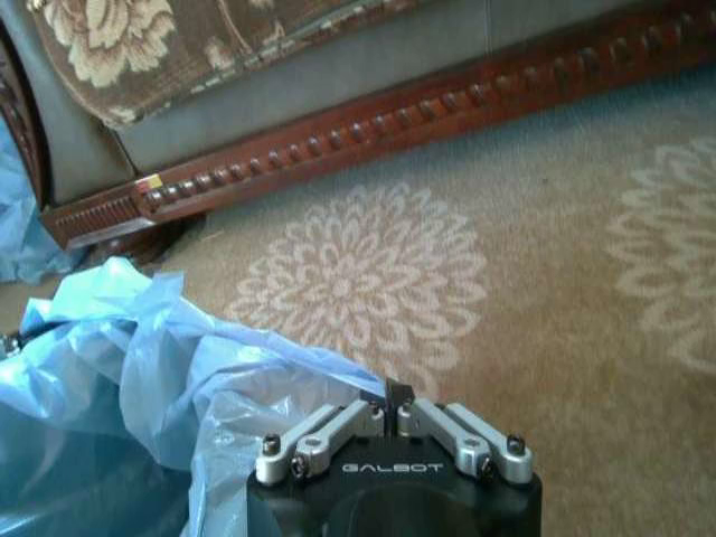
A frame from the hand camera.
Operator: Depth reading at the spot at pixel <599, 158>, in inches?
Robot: 22.7 in
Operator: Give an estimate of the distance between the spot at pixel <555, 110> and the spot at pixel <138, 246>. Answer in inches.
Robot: 36.4 in
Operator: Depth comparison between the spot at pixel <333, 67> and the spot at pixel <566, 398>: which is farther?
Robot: the spot at pixel <333, 67>
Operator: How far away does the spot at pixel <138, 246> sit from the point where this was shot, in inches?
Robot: 33.4 in
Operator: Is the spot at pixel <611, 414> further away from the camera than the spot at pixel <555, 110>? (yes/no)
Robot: no
